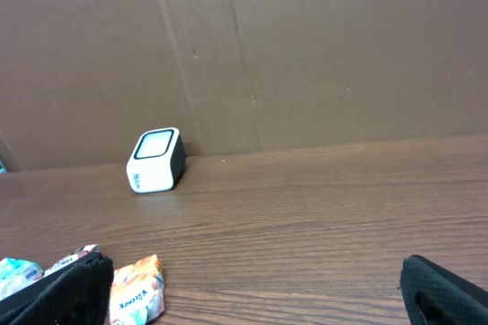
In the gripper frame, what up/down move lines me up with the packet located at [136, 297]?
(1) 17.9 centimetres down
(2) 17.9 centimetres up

1

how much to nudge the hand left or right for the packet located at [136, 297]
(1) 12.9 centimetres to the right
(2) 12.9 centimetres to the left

2

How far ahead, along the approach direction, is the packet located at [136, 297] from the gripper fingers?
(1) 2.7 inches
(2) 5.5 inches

2

